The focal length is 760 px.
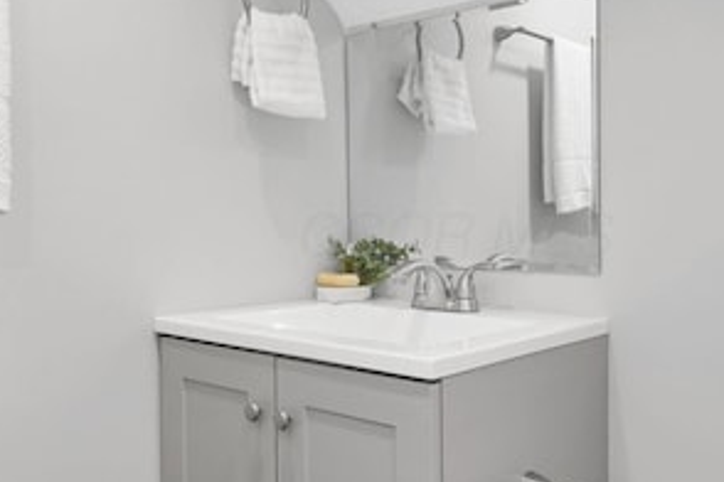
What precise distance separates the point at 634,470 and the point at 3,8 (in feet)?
4.15

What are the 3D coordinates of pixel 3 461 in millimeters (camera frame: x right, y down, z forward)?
(-564, 353, 1310)

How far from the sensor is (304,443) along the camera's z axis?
1199mm

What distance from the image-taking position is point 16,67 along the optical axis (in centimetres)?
131

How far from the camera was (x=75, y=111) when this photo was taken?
1.37 m

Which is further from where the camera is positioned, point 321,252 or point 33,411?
point 321,252

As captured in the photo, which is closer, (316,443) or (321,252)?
(316,443)

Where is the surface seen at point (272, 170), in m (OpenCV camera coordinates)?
(-0.18, -0.15, 1.66)

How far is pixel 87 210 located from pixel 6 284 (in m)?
0.18

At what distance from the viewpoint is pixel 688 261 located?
123cm

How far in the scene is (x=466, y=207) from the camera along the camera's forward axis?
5.18 ft

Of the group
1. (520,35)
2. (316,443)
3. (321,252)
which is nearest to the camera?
(316,443)

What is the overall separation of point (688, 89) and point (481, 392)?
622mm

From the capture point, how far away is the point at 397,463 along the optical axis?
106 centimetres

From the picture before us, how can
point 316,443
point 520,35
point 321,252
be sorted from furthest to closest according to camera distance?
1. point 321,252
2. point 520,35
3. point 316,443

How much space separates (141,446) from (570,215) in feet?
2.96

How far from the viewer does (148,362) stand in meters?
1.48

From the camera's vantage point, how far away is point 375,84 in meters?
1.73

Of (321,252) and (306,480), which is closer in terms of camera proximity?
(306,480)

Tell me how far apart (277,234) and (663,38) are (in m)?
0.87

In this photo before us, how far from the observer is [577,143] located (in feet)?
4.52

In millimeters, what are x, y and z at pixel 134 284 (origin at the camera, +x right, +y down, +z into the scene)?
(-404, 78, 1452)

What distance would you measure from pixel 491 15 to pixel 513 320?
61 centimetres
